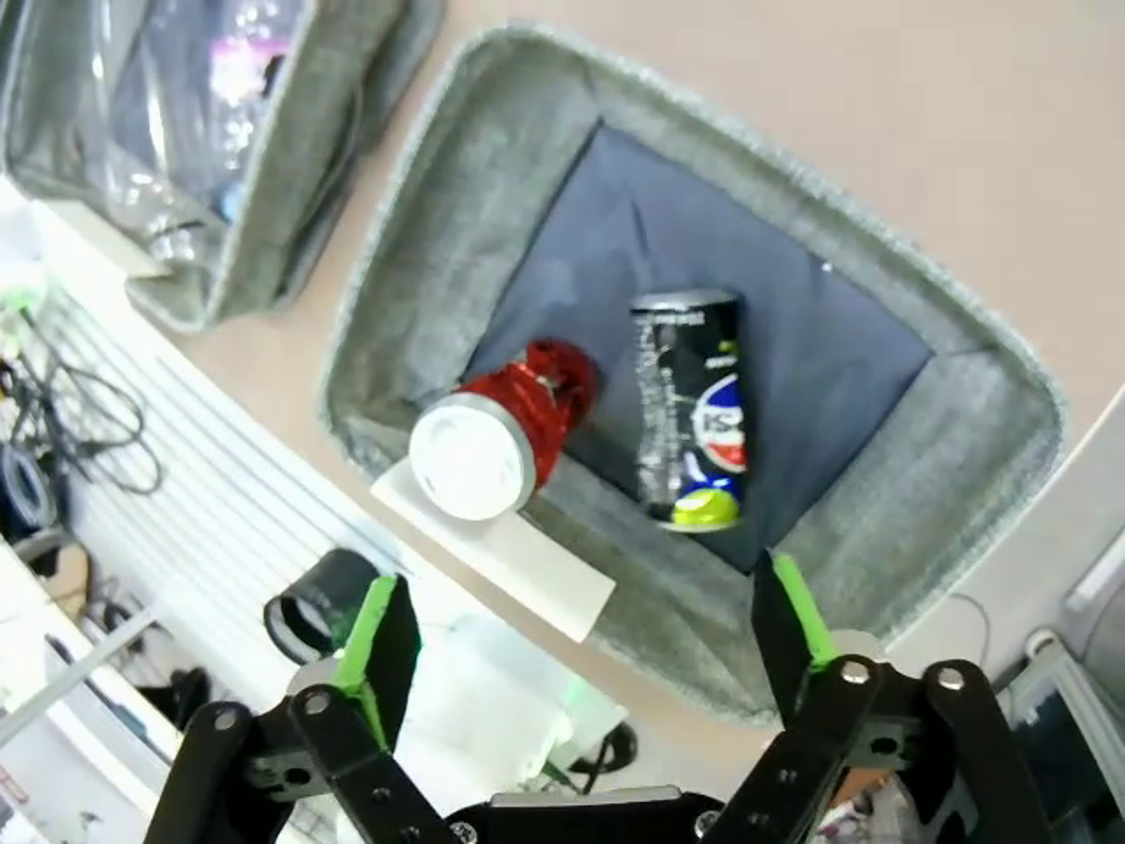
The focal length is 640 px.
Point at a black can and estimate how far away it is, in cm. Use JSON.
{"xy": [688, 407], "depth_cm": 28.6}
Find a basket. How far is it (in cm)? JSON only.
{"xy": [985, 370], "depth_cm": 25.8}
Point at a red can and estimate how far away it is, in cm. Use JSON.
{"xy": [491, 440], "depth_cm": 23.0}
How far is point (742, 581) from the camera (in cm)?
35.2
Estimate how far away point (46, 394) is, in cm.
66.0
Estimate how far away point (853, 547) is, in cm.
30.7
